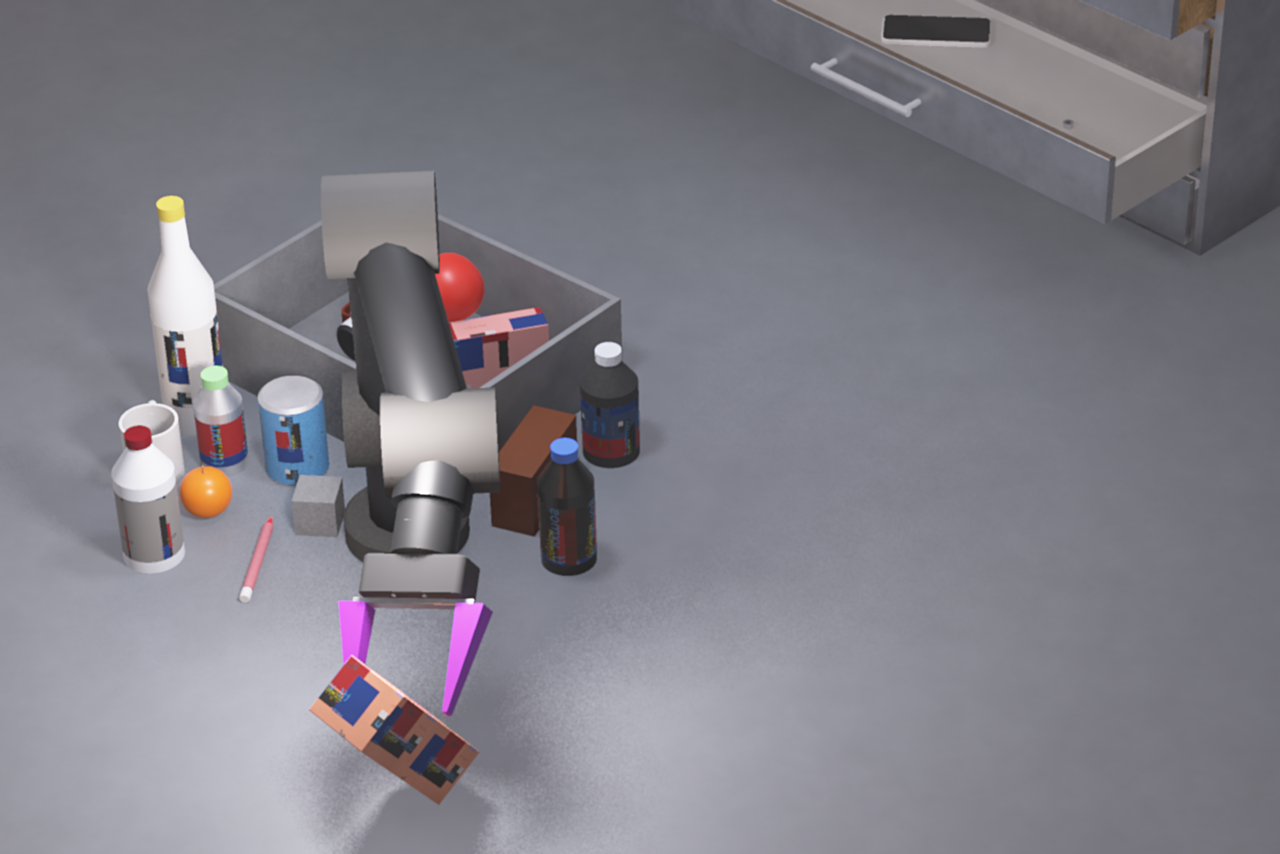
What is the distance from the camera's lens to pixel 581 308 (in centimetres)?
389.8

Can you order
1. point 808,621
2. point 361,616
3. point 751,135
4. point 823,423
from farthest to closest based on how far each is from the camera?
point 751,135
point 823,423
point 808,621
point 361,616

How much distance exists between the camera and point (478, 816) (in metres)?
3.317

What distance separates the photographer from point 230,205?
167.69 inches

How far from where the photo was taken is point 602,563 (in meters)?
3.644

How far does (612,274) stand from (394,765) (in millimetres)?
1081

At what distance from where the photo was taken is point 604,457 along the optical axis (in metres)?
3.776

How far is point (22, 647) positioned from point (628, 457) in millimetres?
730

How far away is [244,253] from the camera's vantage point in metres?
4.167

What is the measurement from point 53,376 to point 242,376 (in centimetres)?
23.8

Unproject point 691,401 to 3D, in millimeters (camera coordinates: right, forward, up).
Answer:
(62, 3888, 30)

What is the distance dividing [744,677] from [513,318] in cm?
61.5

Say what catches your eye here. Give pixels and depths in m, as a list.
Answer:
- block (527, 468): 3.649 m
- bottle (181, 316): 3.752 m

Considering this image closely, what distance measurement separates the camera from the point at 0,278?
4131 millimetres

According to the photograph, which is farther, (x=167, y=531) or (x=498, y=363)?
(x=498, y=363)

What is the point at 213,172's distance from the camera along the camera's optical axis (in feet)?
14.193

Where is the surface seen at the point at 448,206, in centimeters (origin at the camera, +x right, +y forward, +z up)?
(-25.0, 424.7, 28.8)

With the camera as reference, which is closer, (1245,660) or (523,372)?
(1245,660)
